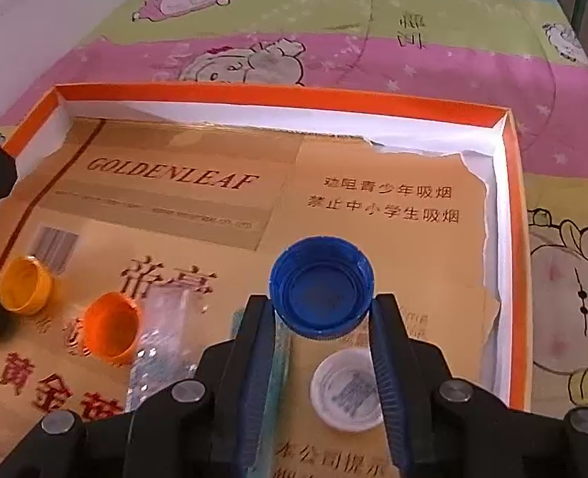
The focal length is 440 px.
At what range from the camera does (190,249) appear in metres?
0.203

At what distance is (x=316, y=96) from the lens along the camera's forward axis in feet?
0.737

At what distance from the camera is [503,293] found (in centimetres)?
16.4

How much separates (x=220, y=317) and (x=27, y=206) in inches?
5.99

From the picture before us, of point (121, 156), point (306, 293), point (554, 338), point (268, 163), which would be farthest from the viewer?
point (121, 156)

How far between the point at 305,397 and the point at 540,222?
14.0cm

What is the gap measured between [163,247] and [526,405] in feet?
0.555

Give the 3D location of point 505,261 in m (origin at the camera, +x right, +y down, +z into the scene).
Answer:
(0.089, 0.011, 0.169)

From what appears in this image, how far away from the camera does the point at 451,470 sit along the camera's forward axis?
0.068m

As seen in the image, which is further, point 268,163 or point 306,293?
point 268,163

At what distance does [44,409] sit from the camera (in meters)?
0.166

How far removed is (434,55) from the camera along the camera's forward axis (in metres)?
0.287

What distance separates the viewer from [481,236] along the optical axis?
18.8 centimetres

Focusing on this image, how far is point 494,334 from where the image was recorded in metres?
0.161

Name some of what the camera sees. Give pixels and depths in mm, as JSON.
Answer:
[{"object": "white cap", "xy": [349, 389], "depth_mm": 153}, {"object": "orange-rimmed box", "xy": [513, 196], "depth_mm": 171}, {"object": "yellow cap", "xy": [27, 282], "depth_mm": 196}, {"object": "orange cap", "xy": [110, 326], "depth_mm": 179}, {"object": "blue cap", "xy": [321, 291], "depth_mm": 126}]

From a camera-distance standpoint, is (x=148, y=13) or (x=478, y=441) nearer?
(x=478, y=441)

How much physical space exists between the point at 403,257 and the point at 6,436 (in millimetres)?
206

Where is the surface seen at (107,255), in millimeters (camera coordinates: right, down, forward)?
(-94, 10, 207)
